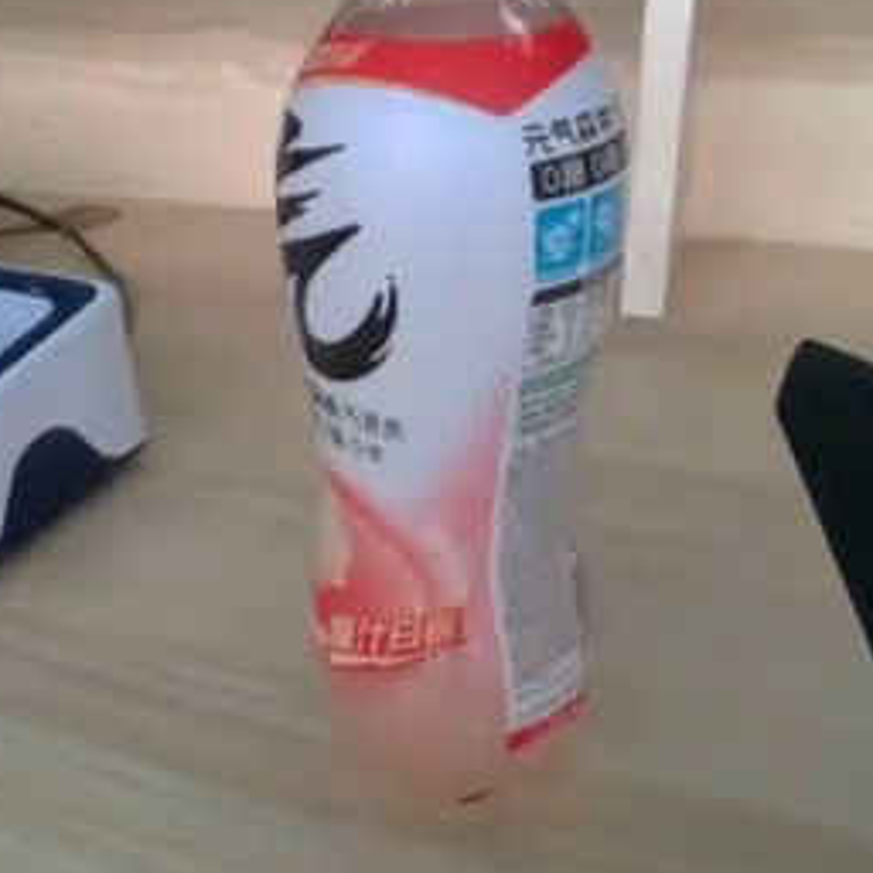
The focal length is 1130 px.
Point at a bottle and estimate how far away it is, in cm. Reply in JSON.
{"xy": [455, 127], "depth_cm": 18.9}
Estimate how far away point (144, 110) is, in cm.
71.1
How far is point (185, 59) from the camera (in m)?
0.681
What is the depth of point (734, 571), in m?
0.347
